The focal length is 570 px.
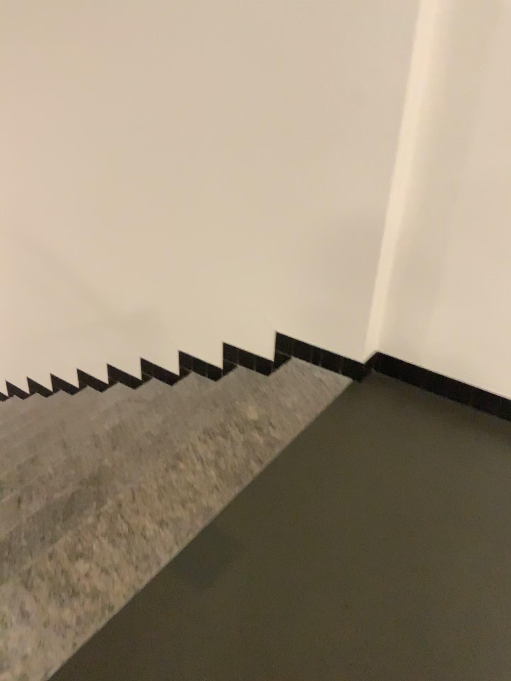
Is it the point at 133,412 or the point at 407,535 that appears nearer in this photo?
the point at 407,535

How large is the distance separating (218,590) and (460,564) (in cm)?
69

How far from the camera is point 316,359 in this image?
2531mm

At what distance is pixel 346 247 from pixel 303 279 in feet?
0.85

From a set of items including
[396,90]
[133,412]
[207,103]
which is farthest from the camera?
[133,412]

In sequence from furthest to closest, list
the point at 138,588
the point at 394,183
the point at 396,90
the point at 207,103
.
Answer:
the point at 207,103
the point at 394,183
the point at 396,90
the point at 138,588

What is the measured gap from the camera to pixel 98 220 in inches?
119

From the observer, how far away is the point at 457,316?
2178mm

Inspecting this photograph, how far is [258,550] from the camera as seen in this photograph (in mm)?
1631

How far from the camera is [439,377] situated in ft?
7.63

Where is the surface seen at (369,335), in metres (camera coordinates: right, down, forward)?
(0.48, 0.01, 2.38)

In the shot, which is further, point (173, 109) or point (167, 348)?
point (167, 348)

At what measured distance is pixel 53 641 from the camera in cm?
138

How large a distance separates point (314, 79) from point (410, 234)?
2.19 ft

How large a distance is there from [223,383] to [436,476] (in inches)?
39.5

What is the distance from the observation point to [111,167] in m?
2.80

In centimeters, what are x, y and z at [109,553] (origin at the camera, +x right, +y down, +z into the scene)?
(-41, 62, 161)

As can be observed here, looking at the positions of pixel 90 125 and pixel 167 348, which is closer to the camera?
pixel 90 125

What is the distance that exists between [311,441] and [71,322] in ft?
6.75

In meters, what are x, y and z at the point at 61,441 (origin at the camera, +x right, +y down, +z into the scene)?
(-0.92, 0.52, 2.70)

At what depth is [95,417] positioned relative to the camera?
2.92 metres

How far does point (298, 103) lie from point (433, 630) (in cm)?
175

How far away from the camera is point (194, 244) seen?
268cm
